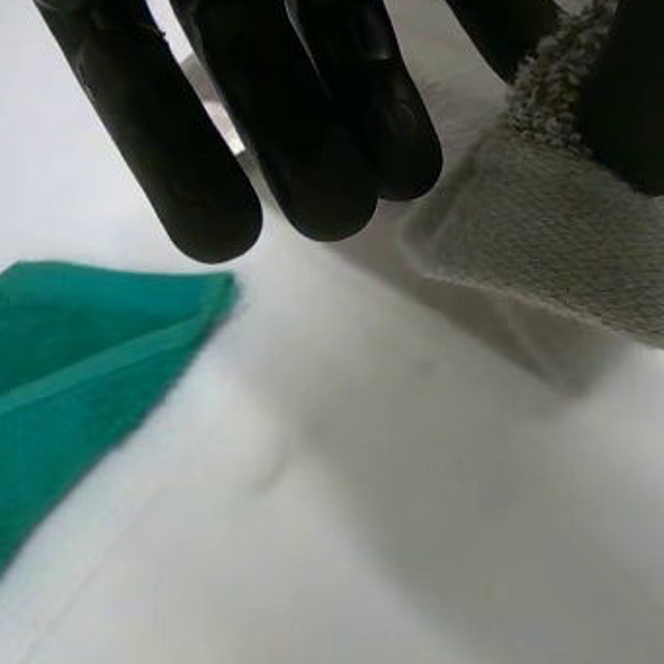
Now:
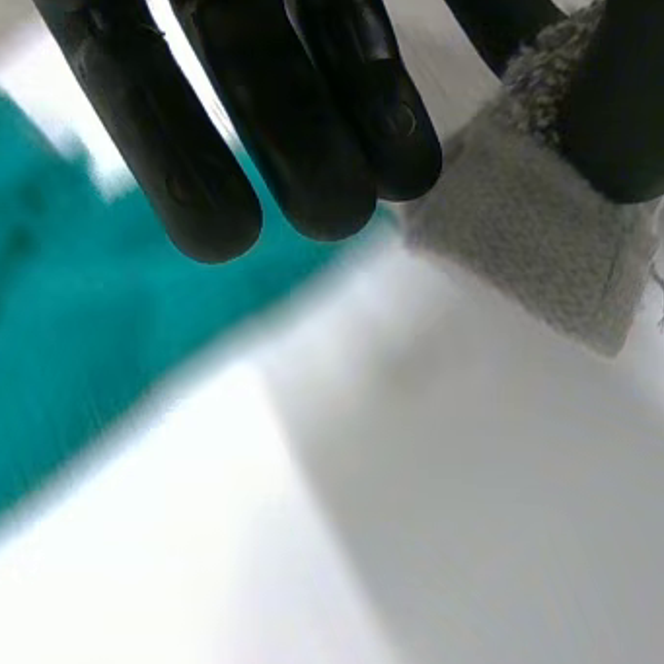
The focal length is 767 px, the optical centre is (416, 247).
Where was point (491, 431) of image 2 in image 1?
[355, 521]
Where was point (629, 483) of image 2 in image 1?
[482, 548]
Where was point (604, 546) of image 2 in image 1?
[470, 611]
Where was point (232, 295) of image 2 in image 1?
[79, 427]
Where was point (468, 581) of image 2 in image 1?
out of view
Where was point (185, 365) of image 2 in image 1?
[45, 509]
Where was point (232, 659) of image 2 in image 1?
out of view
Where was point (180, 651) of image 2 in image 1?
out of view
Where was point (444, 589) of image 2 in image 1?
out of view
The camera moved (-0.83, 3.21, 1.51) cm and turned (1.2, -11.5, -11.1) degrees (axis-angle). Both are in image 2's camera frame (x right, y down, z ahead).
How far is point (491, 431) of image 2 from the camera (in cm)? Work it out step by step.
Match in image 1: (355, 521)
Lens distortion: small
Without the rotation = (355, 521) rotated by (-1.2, 11.5, 11.1) degrees = (455, 536)
Shift in y = 536 − 431 = 105 px
Pixels from centre = 536 − 247 = 289 px
Depth = (focal length × move down − pixels from centre × move ahead) ÷ shift = (767 × 3.21 − 289 × 1.51) ÷ 105 = (2462.07 − 436.39) ÷ 105 = 2025.68 ÷ 105 = 19.3 cm
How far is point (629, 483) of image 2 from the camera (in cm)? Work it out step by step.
Match in image 1: (482, 548)
Lens distortion: small
Without the rotation = (482, 548) rotated by (-1.2, 11.5, 11.1) degrees = (578, 599)
Shift in y = 599 − 483 = 116 px
Pixels from centre = 599 − 247 = 352 px
Depth = (focal length × move down − pixels from centre × move ahead) ÷ shift = (767 × 3.21 − 352 × 1.51) ÷ 116 = (2462.07 − 531.52) ÷ 116 = 1930.55 ÷ 116 = 16.6 cm
